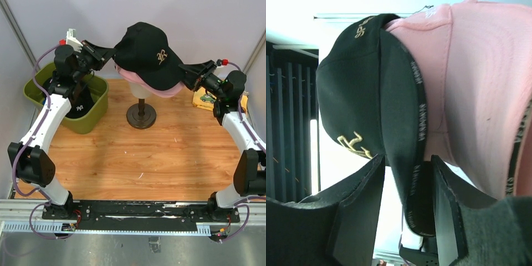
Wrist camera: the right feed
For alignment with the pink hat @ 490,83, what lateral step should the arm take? 42 mm right
